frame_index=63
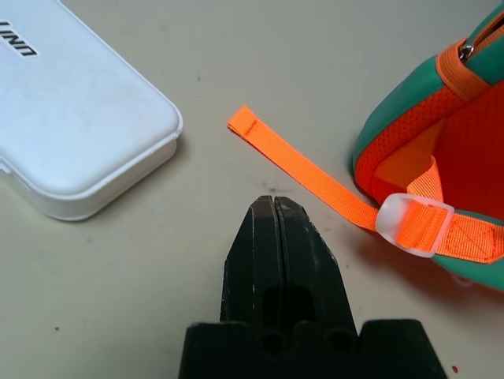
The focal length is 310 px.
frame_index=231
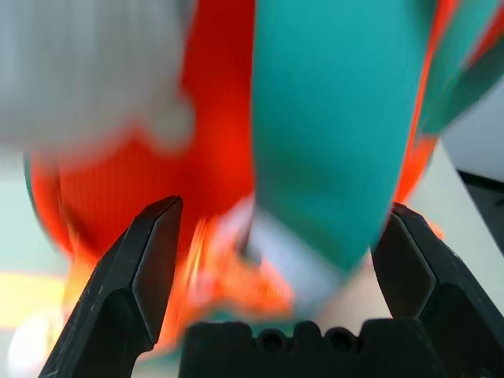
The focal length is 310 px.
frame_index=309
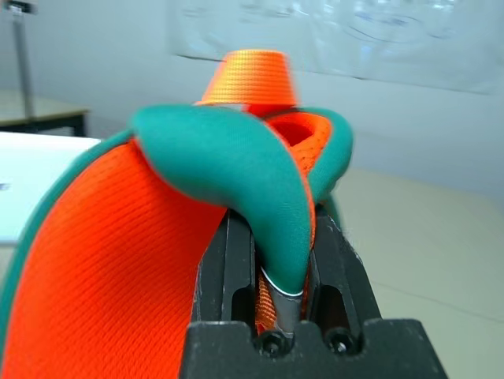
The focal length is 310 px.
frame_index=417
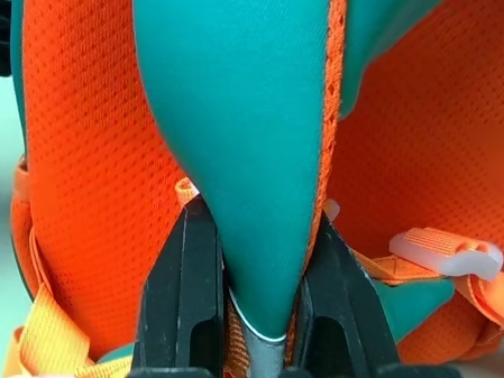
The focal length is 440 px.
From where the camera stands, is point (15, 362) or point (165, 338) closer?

point (165, 338)

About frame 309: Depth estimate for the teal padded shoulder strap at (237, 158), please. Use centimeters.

~9.6 centimetres

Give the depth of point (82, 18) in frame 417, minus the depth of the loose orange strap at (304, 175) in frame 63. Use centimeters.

-11.1 centimetres

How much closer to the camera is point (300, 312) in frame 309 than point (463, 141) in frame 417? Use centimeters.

4.2 centimetres

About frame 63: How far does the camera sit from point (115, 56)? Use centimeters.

~18.2 centimetres

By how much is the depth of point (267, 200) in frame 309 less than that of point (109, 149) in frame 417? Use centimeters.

3.4 centimetres

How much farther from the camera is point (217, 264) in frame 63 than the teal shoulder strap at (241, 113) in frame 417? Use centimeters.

8.7 centimetres

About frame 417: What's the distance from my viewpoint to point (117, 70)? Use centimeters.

~11.7 centimetres

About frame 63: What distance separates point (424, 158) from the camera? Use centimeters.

~17.4 centimetres

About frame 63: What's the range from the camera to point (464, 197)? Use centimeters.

~16.9 centimetres

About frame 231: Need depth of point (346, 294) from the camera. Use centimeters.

~24.4 centimetres

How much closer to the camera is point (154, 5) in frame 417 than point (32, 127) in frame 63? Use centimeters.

6.4 centimetres

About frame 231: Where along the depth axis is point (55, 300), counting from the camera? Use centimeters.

~19.2 centimetres

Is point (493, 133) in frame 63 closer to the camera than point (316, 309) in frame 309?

no

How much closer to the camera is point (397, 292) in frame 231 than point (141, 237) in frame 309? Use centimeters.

3.2 centimetres

